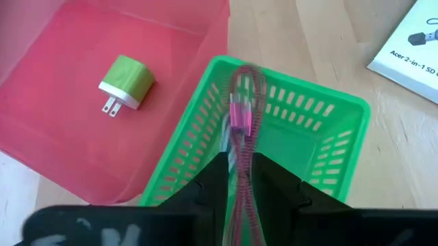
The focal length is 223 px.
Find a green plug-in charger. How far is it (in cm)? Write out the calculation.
Position in the image: (125, 83)
Edges: (105, 76), (142, 99)
Apparent span = √((142 - 105)² + (99 - 76)²) = 44 px
Actual span ≈ 4.0 cm
Distance = focal length · actual span / apparent span = 223 · 4.0 / 44 = 20.3 cm
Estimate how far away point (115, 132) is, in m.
0.223
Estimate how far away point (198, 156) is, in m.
0.188
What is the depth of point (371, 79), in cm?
20.1
